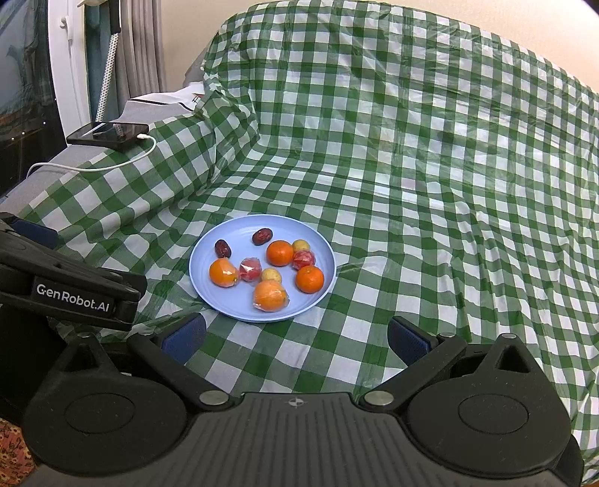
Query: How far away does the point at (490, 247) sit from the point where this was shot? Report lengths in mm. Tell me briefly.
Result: That's 438 millimetres.
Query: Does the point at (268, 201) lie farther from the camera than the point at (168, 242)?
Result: yes
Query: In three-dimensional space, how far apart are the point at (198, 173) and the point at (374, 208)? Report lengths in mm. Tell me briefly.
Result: Best guess: 336 millimetres.
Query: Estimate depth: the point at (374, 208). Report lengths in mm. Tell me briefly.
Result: About 512 millimetres from the camera.
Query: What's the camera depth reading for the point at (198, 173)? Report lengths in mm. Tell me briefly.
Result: 486 millimetres.
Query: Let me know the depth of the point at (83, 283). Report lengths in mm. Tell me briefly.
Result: 94 millimetres, roughly.
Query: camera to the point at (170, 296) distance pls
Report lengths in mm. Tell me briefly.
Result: Somewhere near 324 millimetres.
